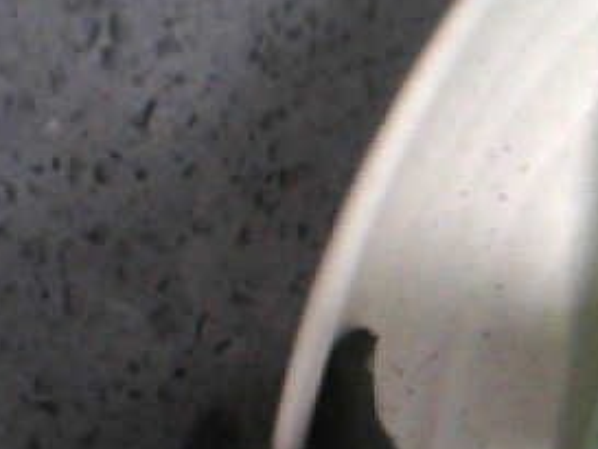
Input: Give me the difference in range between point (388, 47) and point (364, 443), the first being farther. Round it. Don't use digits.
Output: three centimetres
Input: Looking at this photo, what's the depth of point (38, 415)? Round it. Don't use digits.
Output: thirteen centimetres
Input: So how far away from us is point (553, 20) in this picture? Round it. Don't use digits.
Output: fourteen centimetres
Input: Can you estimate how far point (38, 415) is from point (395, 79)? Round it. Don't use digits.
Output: six centimetres
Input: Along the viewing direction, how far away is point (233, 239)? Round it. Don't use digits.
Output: fourteen centimetres
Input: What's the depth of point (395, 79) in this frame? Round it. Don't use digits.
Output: fourteen centimetres
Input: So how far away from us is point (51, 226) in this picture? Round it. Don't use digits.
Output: thirteen centimetres
